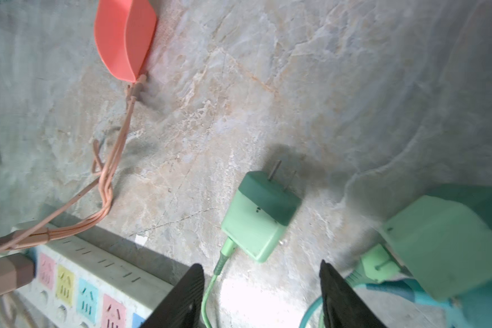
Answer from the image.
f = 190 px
fingertips—the green plug at pixel [259, 215] distance in mm? Number only. 33
